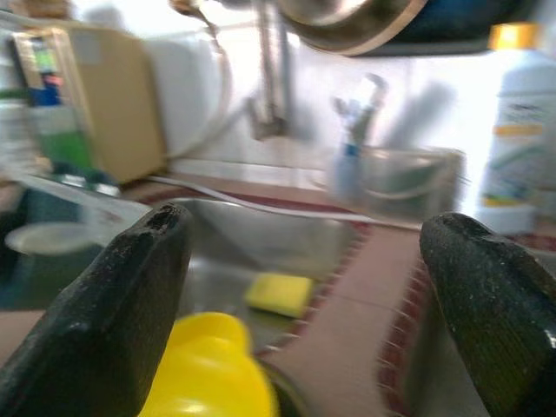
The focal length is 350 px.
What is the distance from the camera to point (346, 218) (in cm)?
49.0

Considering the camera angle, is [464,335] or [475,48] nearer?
[464,335]

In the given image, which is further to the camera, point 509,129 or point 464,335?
point 509,129

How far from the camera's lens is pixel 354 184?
511mm

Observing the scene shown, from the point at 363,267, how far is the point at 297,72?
0.343m

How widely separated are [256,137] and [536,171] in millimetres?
371

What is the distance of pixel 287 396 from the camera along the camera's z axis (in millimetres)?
227

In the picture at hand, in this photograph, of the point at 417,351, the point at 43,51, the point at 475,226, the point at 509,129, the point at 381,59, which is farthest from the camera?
the point at 43,51

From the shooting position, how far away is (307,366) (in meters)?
0.249

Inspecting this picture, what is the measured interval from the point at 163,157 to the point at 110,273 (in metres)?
0.737

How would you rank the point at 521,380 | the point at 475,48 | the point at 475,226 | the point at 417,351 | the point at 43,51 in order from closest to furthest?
the point at 521,380 < the point at 475,226 < the point at 417,351 < the point at 475,48 < the point at 43,51

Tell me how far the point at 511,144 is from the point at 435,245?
353mm

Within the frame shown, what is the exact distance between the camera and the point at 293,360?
0.839ft

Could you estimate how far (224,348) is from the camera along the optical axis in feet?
0.663

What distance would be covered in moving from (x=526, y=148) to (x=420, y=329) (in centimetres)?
23.0

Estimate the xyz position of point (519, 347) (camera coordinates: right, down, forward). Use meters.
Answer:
(0.043, 0.026, 0.062)

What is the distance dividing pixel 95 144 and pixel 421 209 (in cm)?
53.5

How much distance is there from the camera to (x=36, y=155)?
2.576ft

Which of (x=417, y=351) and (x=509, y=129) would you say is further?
(x=509, y=129)

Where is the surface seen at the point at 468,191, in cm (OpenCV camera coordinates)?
(22.2, -1.5, 40.6)

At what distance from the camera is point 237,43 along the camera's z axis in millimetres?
599

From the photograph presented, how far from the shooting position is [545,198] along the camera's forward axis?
44.0 cm

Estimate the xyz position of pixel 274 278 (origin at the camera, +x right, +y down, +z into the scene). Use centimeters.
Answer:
(-0.8, 12.6, 59.0)
